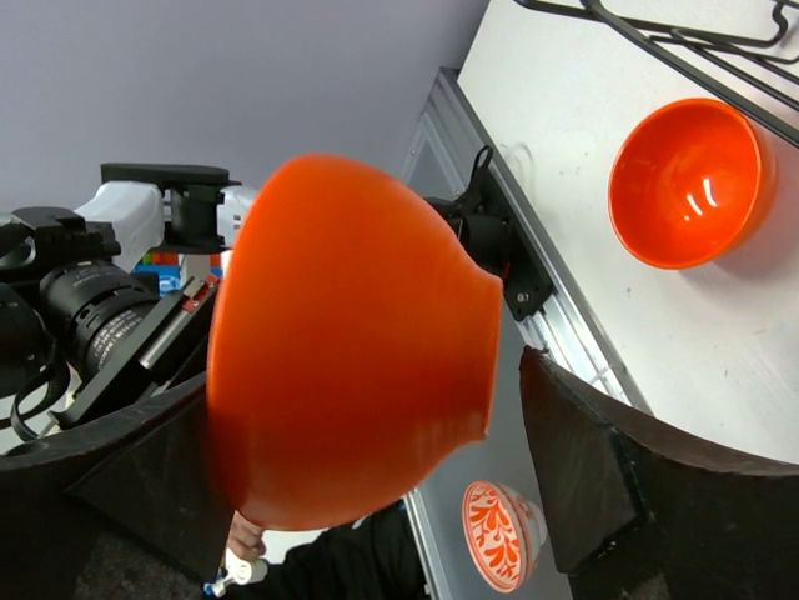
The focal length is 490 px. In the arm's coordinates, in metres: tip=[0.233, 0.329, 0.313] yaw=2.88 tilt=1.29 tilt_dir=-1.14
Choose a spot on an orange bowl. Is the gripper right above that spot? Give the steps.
Orange bowl: at (694, 169)
Spot straight below the gripper: right of the image
Error right in the image ~ -0.100 m
Error up in the image ~ 0.102 m
Image right, in the arm's axes = (cos(yaw), sin(yaw)) = (cos(2.88), sin(2.88)) = (-0.966, 0.259)
Image up, in the arm's axes = (-sin(yaw), cos(yaw)) = (-0.259, -0.966)
Move = error right * image right + error up * image up = -0.100 * (-0.966, 0.259) + 0.102 * (-0.259, -0.966) = (0.070, -0.124) m
New position = tip + move = (0.233, 0.329) + (0.070, -0.124) = (0.303, 0.205) m
Length of the move = sqrt(0.070**2 + (-0.124)**2) = 0.142 m
Lined up (within 0.02 m)? 0.142 >= 0.02, so no
